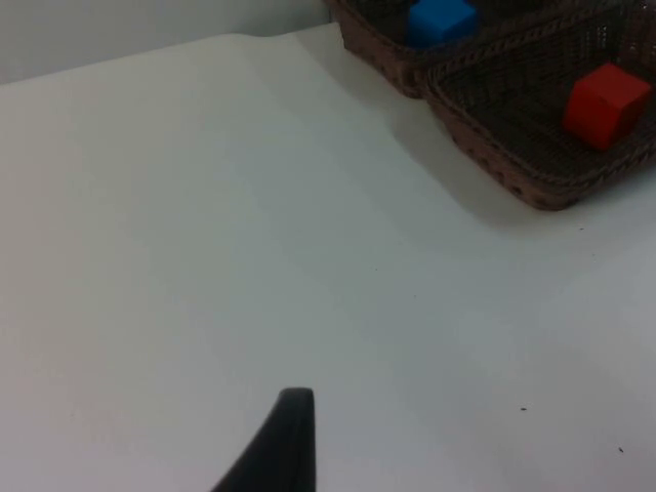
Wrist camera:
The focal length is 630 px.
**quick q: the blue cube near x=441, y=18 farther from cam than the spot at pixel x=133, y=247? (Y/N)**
Y

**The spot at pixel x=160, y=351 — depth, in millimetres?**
around 466 millimetres

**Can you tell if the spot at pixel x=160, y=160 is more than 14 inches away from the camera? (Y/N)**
Y

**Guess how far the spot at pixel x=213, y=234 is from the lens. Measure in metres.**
around 0.542 metres

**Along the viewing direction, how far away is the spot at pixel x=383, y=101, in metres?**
around 0.659 metres

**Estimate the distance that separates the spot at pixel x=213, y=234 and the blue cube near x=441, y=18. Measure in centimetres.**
around 31.7 centimetres

